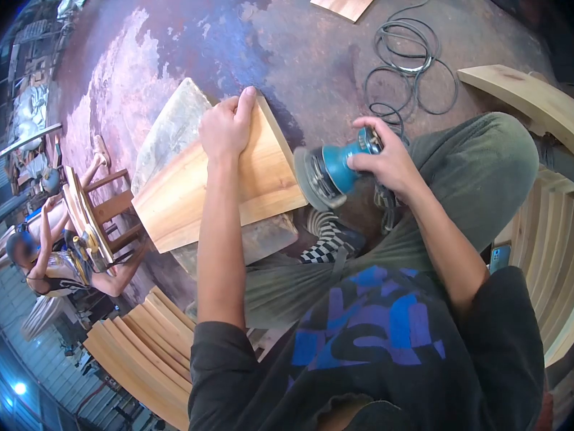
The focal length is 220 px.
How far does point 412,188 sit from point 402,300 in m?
0.149

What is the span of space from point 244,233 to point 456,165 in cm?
43.2

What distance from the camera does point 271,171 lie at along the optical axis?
35.3 centimetres

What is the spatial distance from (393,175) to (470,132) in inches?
6.24

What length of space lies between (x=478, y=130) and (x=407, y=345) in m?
0.305

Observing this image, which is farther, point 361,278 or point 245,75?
point 245,75

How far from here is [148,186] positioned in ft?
1.667

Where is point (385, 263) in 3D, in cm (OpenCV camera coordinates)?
(20.2, 9.6, 41.2)

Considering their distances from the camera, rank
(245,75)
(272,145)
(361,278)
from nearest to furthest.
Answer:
(272,145) < (361,278) < (245,75)

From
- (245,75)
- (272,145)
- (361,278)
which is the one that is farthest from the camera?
(245,75)

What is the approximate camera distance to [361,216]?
0.764m

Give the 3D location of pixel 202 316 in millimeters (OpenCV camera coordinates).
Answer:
(-121, 143, 278)

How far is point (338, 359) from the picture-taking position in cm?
19.7

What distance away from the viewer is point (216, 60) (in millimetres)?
676

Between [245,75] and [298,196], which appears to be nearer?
[298,196]

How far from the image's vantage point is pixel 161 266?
1545 mm

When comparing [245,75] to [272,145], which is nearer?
[272,145]

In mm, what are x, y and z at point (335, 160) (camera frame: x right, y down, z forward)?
(77, -87, 338)

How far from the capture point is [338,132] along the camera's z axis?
2.113 ft

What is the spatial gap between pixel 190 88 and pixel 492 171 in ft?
1.790

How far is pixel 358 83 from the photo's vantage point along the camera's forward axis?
1.833 ft

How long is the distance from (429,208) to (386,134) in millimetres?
124

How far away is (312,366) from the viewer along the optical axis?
201 mm
